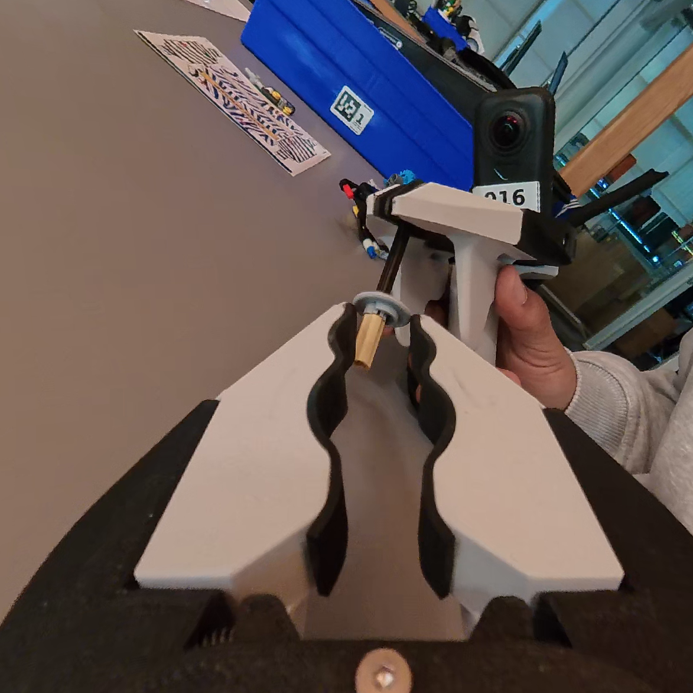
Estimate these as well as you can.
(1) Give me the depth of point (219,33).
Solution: Approximately 48.8 centimeters
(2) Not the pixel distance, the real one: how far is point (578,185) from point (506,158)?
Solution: Approximately 277.3 centimeters
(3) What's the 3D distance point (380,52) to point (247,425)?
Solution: Approximately 49.5 centimeters
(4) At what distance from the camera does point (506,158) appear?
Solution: Approximately 26.6 centimeters
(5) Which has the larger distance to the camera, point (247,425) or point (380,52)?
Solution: Point (380,52)
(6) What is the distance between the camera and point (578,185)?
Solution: Approximately 260.7 centimeters
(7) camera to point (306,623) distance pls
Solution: Approximately 15.4 centimeters
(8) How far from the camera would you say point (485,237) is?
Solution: Approximately 17.3 centimeters
